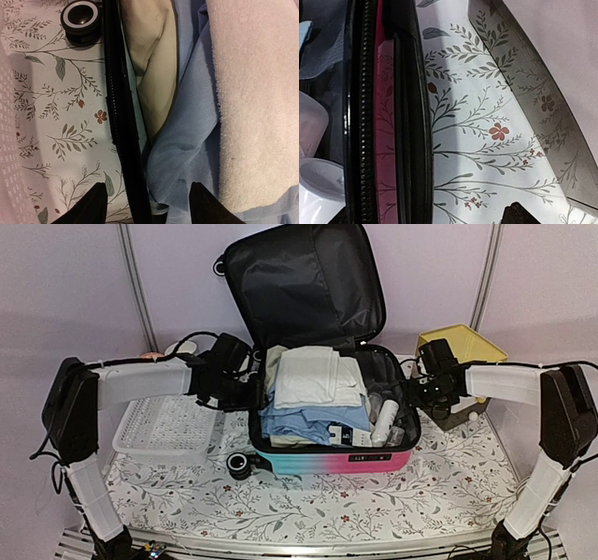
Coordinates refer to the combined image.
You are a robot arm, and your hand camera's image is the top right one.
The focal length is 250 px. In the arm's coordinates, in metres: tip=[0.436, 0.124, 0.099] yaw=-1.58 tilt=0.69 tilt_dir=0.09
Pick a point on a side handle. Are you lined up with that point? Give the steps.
Side handle: at (409, 101)
Where the gripper would land, going straight down: (434, 210)
Error right in the image ≈ -0.009 m
Error up in the image ≈ 0.053 m
Image right, in the arm's axes = (cos(yaw), sin(yaw)) = (cos(-1.58), sin(-1.58)) = (-0.009, -1.000)
Image up, in the arm's axes = (-sin(yaw), cos(yaw)) = (1.000, -0.009)
Move = error right × image right + error up × image up = -0.009 × (-0.009, -1.000) + 0.053 × (1.000, -0.009) = (0.053, 0.009) m
New position = tip + move = (0.436, 0.124) + (0.053, 0.009) = (0.489, 0.133) m
Length of the move = √(0.053² + 0.009²) = 0.054 m
Lined up (within 0.02 m)? 0.054 ≥ 0.02, so no
